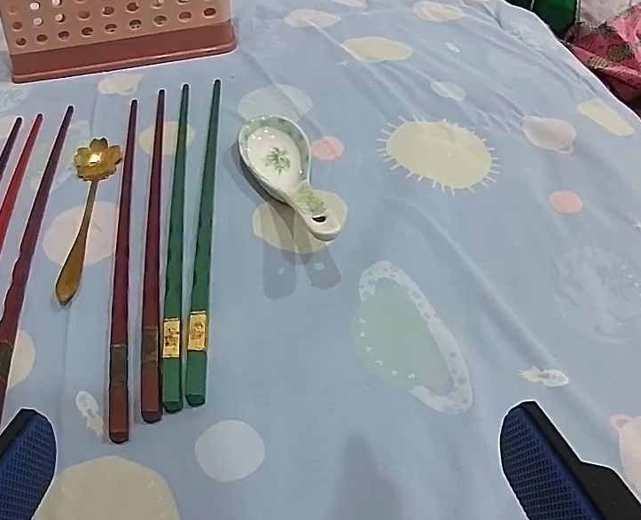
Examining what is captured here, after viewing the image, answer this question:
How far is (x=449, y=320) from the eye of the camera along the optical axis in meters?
0.222

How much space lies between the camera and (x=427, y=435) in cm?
18.5

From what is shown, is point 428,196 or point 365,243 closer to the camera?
point 365,243

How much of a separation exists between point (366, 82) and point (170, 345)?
231 millimetres

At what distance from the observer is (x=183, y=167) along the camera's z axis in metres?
0.288

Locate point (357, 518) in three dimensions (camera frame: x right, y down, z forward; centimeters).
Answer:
(1.3, 8.3, 16.3)

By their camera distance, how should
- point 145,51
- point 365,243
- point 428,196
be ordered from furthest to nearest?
point 145,51 → point 428,196 → point 365,243

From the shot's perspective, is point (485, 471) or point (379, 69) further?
point (379, 69)

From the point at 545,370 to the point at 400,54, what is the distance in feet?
0.898

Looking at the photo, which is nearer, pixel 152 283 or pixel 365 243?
pixel 152 283

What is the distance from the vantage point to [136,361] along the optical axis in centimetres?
20.4

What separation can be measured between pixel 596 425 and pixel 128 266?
0.210 metres

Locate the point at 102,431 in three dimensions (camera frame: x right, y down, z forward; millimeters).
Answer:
(-79, 63, 182)

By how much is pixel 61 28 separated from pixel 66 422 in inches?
12.09

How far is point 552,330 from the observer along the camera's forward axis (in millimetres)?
219

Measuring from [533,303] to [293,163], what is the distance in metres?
0.142

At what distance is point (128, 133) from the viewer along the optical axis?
31.0 centimetres

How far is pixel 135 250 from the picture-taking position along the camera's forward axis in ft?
0.810

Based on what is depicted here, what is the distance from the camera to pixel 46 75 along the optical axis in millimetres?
373

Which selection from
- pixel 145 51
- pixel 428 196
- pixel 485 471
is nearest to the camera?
pixel 485 471

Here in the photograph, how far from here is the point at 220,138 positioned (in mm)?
312

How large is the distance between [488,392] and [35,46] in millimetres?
390

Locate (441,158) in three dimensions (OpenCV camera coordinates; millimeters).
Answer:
(67, -56, 298)
